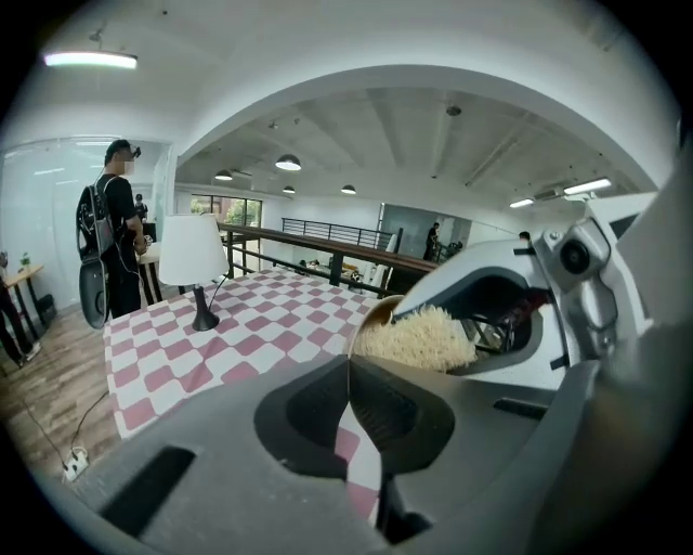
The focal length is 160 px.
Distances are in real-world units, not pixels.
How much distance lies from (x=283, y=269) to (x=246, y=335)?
2.147ft

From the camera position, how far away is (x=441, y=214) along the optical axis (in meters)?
5.134

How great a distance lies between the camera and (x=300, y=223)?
23.064 feet

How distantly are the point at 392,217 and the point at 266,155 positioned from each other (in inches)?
191.22

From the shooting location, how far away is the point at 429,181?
15.750ft

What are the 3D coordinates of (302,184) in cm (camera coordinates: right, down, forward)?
(-180.9, -379.9, 627.6)

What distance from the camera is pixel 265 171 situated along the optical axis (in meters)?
4.744

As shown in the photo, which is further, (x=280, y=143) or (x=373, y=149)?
(x=373, y=149)

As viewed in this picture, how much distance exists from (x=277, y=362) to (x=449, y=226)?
21.212 feet

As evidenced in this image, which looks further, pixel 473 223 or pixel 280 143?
pixel 473 223

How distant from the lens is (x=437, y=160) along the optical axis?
150.74 inches

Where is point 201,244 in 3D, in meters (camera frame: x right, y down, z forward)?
(-0.374, -0.079, 0.341)

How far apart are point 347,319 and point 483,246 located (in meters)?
0.595

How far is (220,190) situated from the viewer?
4.058 meters

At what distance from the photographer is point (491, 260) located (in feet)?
0.265

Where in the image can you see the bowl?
(376, 315)

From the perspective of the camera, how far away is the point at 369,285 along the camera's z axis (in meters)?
0.987

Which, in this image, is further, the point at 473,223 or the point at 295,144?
the point at 473,223
